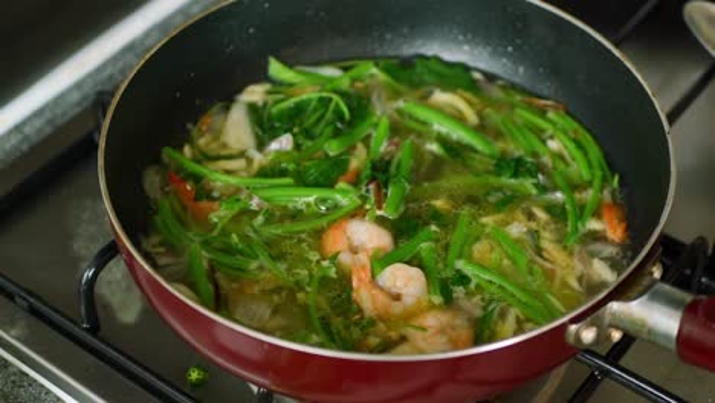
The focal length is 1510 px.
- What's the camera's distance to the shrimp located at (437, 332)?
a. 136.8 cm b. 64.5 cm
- b
